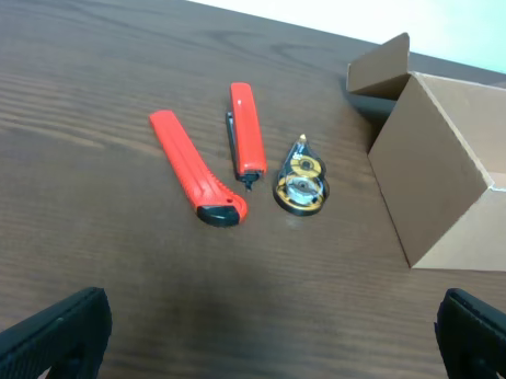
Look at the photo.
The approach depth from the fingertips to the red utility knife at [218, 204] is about 6.4 in.
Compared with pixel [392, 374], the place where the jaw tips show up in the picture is higher.
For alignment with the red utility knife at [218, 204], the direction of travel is left.
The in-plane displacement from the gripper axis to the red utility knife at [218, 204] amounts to 1.5 in to the left and 2.4 in down.
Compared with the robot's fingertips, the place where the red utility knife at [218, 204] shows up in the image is higher.
